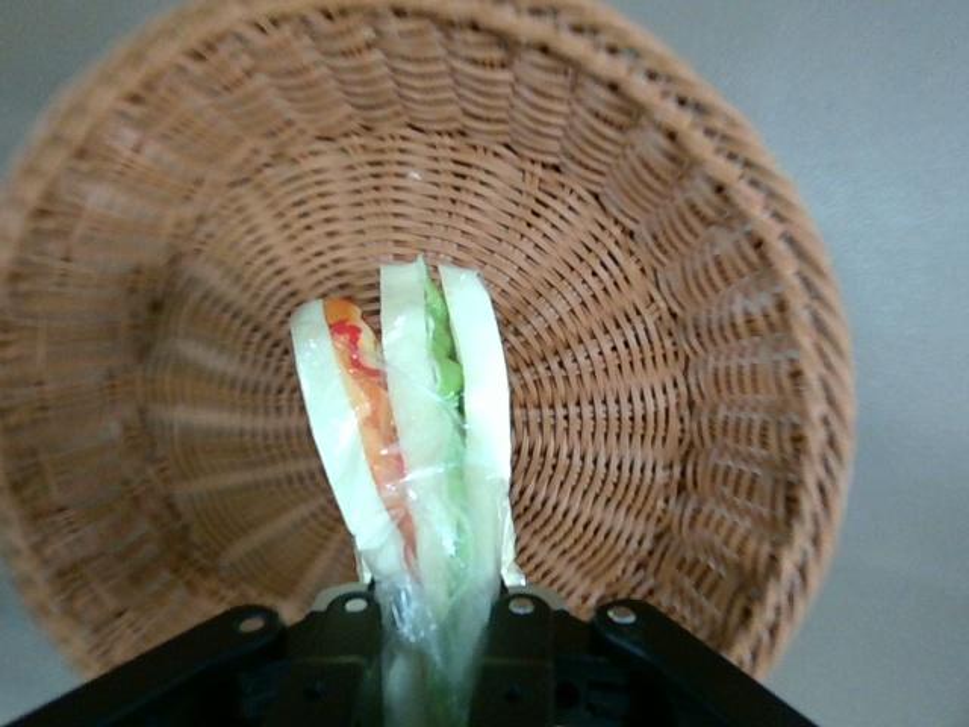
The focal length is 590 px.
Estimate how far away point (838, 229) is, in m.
0.223
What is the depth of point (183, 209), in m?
0.215
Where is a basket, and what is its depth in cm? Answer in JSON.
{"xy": [264, 150], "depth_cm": 21.1}
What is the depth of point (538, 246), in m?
0.212
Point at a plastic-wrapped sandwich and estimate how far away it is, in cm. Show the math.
Pixel: (409, 412)
Opposite edges: (343, 513), (509, 473)
Span in pixels = √((509 - 343)² + (513 - 473)²) = 171 px
Actual span ≈ 4.4 cm
Distance = focal length · actual span / span in pixels = 590 · 4.4 / 171 = 15.2 cm
